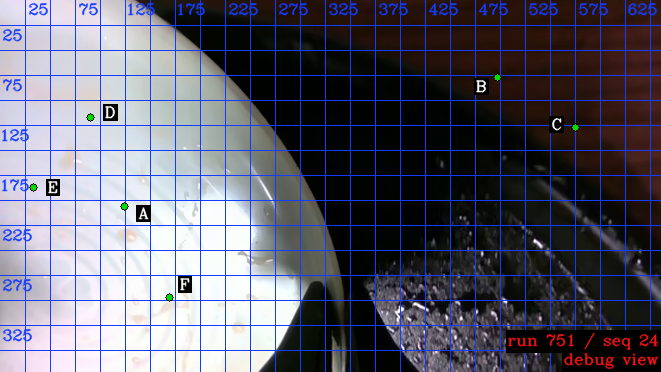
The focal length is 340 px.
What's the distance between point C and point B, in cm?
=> I'd say 2.4 cm.
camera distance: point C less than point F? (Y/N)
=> Y
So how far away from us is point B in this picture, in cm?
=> 8.7 cm from the camera.
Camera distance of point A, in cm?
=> Its depth is about 10.4 cm.
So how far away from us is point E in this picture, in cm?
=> That's 10.6 cm.
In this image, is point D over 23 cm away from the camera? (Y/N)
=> N
